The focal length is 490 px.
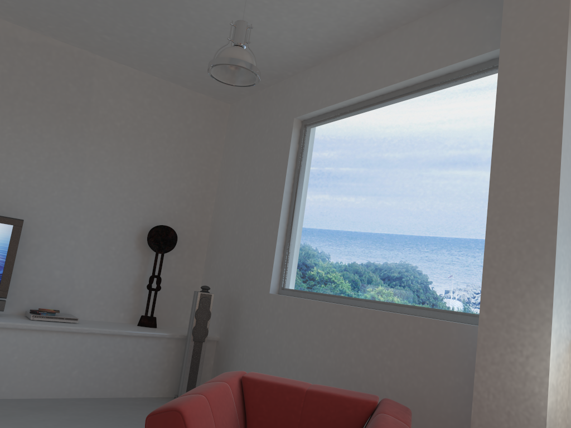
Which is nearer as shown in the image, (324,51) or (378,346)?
(378,346)

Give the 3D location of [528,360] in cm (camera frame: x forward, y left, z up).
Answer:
(250, -123, -74)

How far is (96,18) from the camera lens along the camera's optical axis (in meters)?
4.62

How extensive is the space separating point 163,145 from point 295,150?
172 cm

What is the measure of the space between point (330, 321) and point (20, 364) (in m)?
2.76

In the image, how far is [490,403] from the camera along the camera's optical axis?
2.61 meters

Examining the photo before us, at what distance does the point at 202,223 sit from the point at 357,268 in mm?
2591

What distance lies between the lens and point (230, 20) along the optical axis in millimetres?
4340

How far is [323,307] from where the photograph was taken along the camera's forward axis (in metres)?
4.14

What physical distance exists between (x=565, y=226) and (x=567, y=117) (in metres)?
0.58

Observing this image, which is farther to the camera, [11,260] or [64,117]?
[64,117]

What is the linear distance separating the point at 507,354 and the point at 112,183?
171 inches

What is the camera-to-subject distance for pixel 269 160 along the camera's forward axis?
5321 mm

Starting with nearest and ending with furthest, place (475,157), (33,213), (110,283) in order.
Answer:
(475,157) < (33,213) < (110,283)

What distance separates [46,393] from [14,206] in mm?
1832

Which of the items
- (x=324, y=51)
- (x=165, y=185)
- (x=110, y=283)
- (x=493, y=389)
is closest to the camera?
(x=493, y=389)

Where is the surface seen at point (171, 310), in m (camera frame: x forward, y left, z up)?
(5.80, 1.34, -1.13)

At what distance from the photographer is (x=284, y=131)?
204 inches

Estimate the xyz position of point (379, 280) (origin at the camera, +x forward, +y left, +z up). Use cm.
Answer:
(387, -74, -52)

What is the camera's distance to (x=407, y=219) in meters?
3.76

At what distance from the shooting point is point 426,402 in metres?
3.16

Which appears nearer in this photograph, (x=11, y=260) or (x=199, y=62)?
(x=11, y=260)

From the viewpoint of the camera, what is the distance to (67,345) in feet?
15.0
